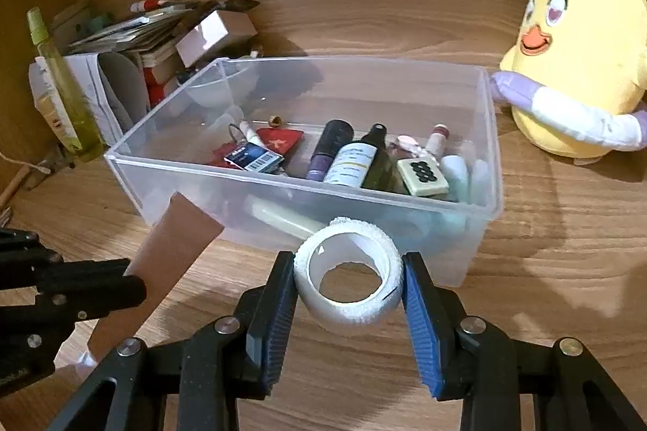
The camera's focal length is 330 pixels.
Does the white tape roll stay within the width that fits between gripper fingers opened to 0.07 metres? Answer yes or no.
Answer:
Yes
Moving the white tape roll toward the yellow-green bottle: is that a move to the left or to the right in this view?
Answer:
Left
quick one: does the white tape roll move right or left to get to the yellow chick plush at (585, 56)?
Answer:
Right
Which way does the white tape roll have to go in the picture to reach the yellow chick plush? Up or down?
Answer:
Up
